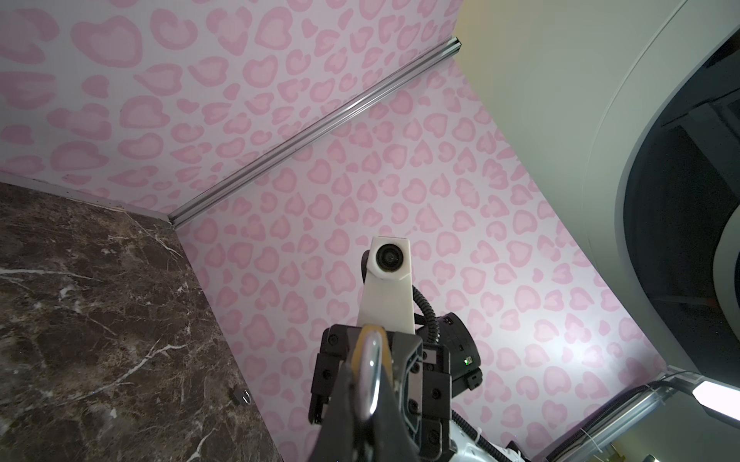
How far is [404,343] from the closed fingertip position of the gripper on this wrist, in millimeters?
88

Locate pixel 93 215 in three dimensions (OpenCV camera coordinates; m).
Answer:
(-0.488, -0.026, 0.474)

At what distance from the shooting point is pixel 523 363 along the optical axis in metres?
0.693

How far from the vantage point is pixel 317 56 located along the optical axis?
55.4 cm

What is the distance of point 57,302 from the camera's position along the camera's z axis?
1.151 ft

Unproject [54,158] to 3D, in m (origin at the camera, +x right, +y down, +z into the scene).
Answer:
(-0.497, -0.110, 0.421)

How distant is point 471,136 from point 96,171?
2.897 ft

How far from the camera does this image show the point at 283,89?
57.8cm

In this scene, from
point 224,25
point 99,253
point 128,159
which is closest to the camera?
point 224,25

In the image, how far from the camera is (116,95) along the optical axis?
39.7 centimetres

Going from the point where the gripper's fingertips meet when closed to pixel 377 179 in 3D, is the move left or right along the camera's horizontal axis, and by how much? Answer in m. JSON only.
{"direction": "right", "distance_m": 0.052}

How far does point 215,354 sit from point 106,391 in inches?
9.34

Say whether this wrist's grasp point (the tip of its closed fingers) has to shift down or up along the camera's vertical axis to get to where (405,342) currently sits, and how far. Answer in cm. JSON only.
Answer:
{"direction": "down", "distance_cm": 2.1}

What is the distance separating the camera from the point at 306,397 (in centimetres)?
69.4

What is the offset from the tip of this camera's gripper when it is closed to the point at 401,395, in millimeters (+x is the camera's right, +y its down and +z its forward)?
(22, 27, 36)

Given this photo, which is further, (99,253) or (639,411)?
(639,411)

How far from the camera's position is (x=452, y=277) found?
72.8 cm

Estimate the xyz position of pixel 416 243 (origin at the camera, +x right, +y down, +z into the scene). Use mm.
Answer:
(162, 36, 739)

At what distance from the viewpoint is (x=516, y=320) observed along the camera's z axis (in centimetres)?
70.9

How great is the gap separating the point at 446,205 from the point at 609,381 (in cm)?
60.1

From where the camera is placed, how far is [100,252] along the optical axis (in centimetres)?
45.0

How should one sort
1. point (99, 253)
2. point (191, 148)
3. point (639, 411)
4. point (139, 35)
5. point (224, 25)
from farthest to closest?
1. point (639, 411)
2. point (191, 148)
3. point (99, 253)
4. point (224, 25)
5. point (139, 35)

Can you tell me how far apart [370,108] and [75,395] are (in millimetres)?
801

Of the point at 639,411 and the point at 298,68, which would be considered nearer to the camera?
the point at 298,68

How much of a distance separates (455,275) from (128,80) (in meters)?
0.777

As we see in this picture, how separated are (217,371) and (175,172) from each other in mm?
429

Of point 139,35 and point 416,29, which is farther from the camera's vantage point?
point 416,29
